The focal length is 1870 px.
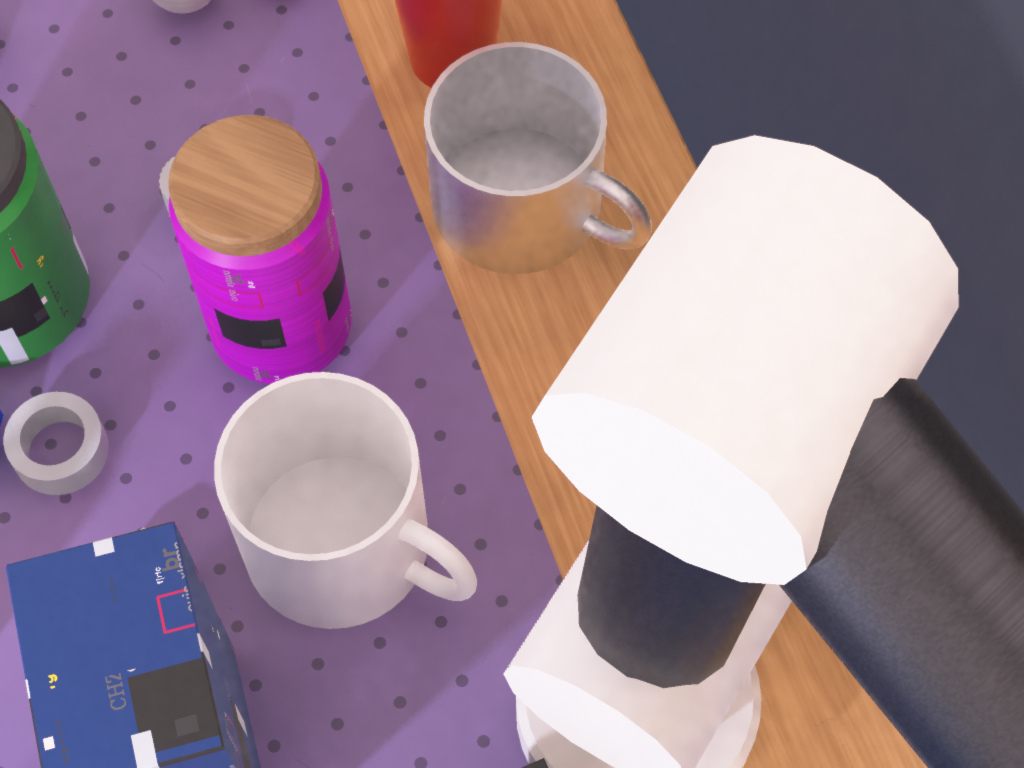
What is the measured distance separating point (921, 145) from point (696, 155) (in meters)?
0.525

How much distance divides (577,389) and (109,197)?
0.575 meters

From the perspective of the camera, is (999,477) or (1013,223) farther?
(999,477)

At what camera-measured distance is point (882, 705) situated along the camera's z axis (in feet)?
1.706

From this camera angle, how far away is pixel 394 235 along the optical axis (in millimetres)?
992

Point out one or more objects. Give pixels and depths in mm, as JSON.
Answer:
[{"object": "jar", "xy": [261, 247], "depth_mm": 830}]

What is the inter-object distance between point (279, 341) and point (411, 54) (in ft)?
0.660

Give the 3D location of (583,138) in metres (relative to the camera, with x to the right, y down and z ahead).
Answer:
(0.038, -0.130, 0.990)

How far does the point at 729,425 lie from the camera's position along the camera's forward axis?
47.1 centimetres

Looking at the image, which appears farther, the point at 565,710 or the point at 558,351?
the point at 558,351

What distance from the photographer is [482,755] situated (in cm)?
87.2

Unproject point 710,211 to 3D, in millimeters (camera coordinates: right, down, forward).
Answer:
(54, -47, 506)

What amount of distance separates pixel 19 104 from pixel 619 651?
1.705ft

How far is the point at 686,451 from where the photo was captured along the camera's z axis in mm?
478

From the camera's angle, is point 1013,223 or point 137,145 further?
point 1013,223

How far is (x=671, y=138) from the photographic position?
3.342 ft

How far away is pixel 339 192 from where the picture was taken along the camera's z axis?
100.4cm

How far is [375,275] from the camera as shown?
982 millimetres
